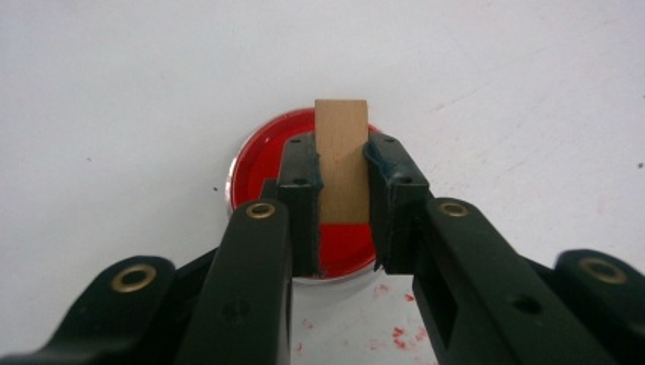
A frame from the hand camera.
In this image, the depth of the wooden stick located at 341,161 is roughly 10.1 centimeters.
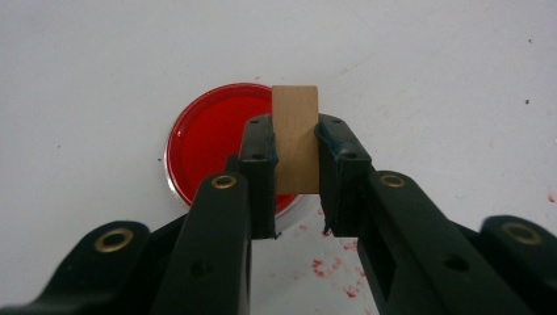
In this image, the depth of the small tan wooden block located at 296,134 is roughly 10.2 centimeters.
